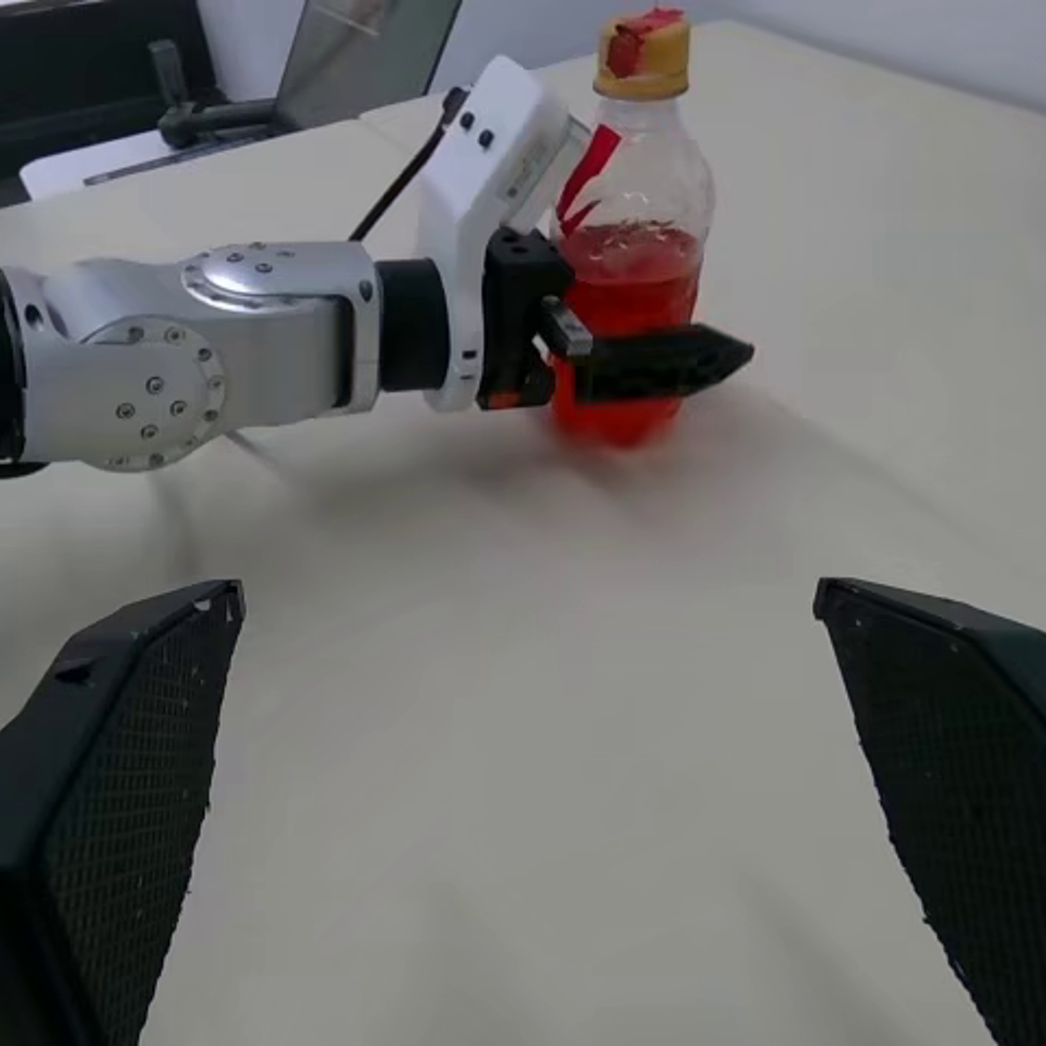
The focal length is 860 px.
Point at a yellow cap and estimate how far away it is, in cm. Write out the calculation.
Pixel: (643, 49)
Edge pixels: (600, 54), (687, 54)
Span in pixels = 687 - 600 = 87 px
Actual span ≈ 2.8 cm
Distance from the camera = focal length * actual span / span in pixels = 860 * 2.8 / 87 = 27.7 cm
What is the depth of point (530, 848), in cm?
23.8
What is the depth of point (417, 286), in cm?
28.8
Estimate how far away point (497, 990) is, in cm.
21.1
